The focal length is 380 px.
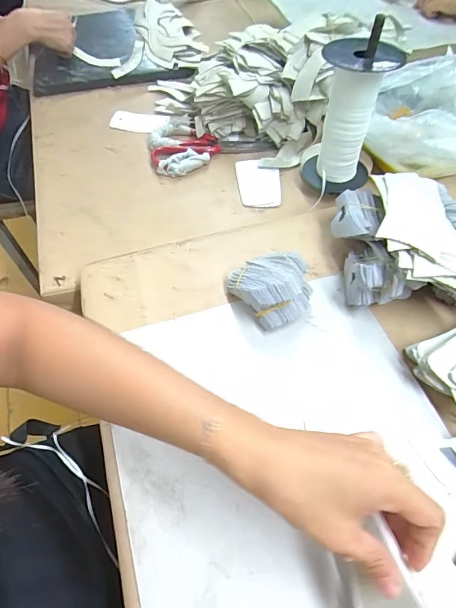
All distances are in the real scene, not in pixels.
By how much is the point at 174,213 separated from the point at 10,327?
350mm

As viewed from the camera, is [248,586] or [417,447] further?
[417,447]

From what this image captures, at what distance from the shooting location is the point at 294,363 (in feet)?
1.33

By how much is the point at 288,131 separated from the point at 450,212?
1.004ft

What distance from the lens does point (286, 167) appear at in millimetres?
621

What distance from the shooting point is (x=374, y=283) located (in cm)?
38.6

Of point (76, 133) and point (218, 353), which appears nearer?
point (218, 353)

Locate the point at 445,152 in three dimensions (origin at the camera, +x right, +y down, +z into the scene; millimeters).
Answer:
(284, -197, 496)

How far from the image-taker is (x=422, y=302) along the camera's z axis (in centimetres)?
44.2

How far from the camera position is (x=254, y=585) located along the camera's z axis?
300mm

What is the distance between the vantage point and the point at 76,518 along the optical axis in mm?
393

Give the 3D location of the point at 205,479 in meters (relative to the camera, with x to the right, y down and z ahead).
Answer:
(-0.020, 0.158, 0.343)

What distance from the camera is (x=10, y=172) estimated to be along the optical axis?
0.84 metres

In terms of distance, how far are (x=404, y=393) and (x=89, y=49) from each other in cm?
84.7

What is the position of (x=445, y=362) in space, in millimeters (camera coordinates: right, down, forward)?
(205, 55, 357)

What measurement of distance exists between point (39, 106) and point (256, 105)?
416 millimetres

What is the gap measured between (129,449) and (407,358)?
29.5 cm

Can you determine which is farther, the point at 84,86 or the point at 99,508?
the point at 84,86

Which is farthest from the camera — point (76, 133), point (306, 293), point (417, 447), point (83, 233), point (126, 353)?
point (76, 133)

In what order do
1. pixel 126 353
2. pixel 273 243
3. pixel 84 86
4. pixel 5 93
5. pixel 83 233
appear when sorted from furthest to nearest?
pixel 5 93 > pixel 84 86 > pixel 83 233 > pixel 273 243 > pixel 126 353

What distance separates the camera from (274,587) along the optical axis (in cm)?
29.9

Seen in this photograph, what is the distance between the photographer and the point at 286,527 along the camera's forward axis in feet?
1.05

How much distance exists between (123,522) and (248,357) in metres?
0.19
